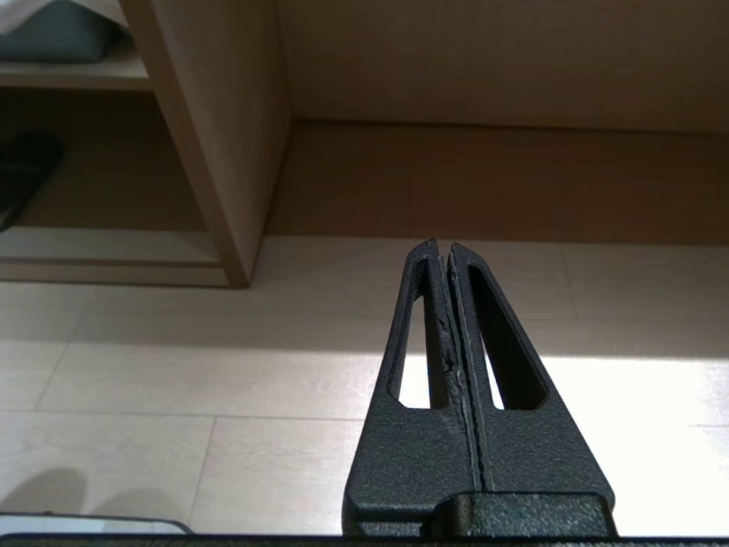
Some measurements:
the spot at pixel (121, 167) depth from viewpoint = 1059mm
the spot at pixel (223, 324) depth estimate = 907mm
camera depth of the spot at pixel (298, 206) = 1074mm
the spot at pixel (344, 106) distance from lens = 1217mm
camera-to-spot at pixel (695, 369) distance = 802mm
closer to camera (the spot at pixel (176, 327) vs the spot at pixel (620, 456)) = The spot at pixel (620, 456)
